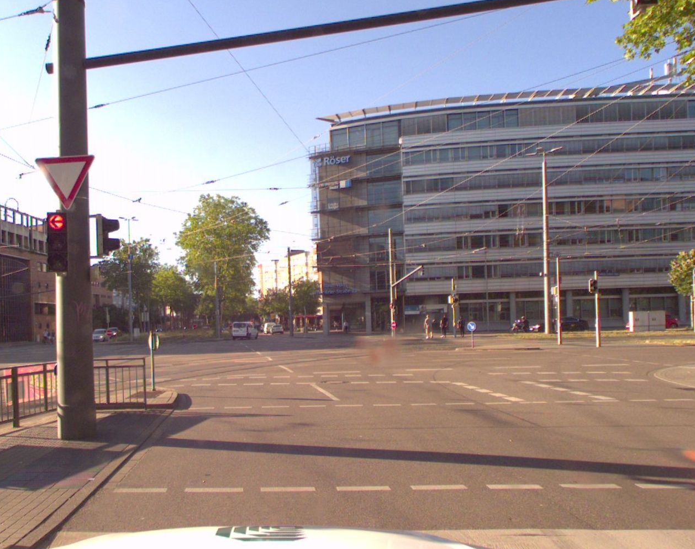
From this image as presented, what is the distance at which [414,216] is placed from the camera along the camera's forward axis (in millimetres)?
63052

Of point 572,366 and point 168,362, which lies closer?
point 572,366

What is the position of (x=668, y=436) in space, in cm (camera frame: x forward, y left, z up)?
(776, -411, -213)

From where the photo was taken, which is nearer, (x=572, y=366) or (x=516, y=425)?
(x=516, y=425)

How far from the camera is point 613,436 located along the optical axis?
7710 mm

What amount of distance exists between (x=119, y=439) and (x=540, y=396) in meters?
8.42

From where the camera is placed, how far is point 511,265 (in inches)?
2469

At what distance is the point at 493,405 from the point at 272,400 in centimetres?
416

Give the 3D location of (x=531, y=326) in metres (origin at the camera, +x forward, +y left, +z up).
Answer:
(52.41, -16.06, -4.89)

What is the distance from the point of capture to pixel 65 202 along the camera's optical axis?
7.00m

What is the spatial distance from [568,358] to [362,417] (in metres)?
14.8

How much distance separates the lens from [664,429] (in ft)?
27.1

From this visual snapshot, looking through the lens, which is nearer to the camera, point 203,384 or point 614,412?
point 614,412

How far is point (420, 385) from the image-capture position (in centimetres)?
1348

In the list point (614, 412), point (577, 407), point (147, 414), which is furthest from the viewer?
point (577, 407)

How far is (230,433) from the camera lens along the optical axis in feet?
24.7

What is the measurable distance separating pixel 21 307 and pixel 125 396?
7407 cm

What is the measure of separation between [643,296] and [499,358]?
165ft

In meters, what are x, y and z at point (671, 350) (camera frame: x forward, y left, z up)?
(24.44, -12.83, -3.18)

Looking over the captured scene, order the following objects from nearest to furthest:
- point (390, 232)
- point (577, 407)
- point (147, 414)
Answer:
point (147, 414) < point (577, 407) < point (390, 232)

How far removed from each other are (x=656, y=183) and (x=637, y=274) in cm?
971

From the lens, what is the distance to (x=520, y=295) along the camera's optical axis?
6372cm

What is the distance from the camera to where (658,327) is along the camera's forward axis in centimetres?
4491
